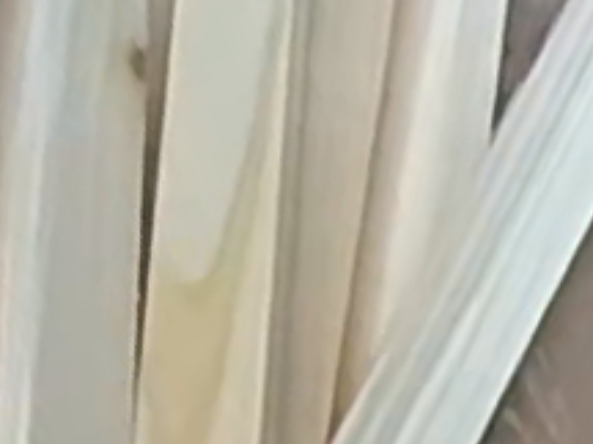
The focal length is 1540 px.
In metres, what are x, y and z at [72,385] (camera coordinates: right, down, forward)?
(-0.042, 0.032, 0.306)

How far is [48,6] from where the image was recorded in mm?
314

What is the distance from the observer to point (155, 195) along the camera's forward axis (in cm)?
32.7

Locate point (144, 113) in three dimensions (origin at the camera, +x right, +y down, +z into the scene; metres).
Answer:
(-0.031, -0.023, 0.330)

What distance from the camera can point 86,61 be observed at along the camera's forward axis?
318 mm

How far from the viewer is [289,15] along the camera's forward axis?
1.092 ft

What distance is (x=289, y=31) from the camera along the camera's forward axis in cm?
33.2

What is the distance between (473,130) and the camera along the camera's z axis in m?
0.350

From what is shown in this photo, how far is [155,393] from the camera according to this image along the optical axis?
319mm

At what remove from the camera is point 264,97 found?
0.327 metres

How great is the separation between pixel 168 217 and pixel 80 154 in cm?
2.3

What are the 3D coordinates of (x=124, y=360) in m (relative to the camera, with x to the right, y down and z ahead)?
(-0.034, 0.028, 0.317)

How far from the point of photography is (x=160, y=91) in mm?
332
